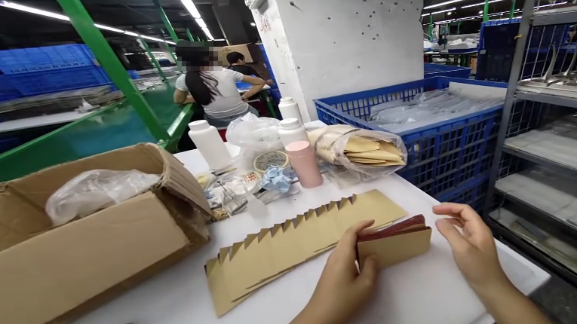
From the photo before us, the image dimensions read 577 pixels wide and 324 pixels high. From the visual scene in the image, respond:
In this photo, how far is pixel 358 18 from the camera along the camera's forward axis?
2.971 feet

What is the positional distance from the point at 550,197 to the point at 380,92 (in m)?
0.95

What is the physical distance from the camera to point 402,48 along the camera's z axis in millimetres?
1017

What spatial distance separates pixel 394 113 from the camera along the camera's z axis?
90.3 cm

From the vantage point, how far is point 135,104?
112.9 centimetres

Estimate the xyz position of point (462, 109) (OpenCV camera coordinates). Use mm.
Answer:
(696, -271, 814)

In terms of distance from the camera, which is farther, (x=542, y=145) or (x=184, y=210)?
(x=542, y=145)

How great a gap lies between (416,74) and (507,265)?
1173 millimetres

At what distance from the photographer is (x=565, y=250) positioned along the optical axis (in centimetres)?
75.7

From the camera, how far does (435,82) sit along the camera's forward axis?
3.921 ft

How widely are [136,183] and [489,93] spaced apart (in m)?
1.28

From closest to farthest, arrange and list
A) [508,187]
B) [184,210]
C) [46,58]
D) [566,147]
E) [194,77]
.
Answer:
[184,210], [566,147], [508,187], [194,77], [46,58]

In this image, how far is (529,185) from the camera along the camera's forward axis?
0.78 meters

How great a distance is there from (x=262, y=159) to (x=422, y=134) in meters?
0.46

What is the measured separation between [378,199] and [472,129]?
504mm

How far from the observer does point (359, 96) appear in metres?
1.15

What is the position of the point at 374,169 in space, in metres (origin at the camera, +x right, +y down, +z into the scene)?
(0.190, 0.024, 0.528)

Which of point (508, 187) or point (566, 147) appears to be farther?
point (508, 187)

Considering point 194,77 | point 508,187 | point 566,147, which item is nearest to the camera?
point 566,147

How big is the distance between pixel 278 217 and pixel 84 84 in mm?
3034

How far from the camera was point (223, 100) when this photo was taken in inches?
69.62

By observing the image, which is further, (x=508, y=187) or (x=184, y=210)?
(x=508, y=187)

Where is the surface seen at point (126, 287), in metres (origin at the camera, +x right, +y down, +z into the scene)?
(-0.217, 0.230, 0.487)
